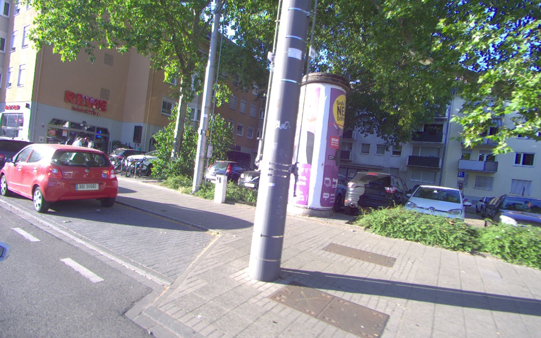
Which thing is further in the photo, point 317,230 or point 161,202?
point 161,202

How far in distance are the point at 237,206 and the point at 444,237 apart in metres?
5.80

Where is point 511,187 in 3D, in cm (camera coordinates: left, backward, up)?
(-2514, -2917, -111)

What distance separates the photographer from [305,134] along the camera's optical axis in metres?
8.16

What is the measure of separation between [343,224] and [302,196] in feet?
4.66

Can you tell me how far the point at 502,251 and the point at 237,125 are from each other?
30.0 m

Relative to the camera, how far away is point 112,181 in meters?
7.00

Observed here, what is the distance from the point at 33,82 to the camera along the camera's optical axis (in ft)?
63.1

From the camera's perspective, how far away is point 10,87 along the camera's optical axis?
21400 mm

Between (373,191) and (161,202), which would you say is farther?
(373,191)

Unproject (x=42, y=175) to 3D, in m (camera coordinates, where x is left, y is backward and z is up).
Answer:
(4.95, -6.00, 0.01)

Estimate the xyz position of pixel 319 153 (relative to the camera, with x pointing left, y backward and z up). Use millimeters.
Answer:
(-1385, -8082, 634)

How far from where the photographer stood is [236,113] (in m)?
33.2

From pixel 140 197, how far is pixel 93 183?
7.93ft

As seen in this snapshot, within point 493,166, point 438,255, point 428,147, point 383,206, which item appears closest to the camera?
point 438,255

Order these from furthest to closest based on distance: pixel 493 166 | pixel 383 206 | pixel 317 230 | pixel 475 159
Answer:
pixel 475 159, pixel 493 166, pixel 383 206, pixel 317 230

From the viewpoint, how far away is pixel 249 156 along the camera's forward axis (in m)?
36.8

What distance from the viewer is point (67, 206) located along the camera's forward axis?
7078 millimetres

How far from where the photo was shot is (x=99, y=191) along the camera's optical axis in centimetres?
671

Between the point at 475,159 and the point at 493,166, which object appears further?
the point at 475,159

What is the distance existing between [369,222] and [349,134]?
31.6 meters

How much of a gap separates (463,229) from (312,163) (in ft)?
13.3

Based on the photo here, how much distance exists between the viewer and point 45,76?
64.1 ft
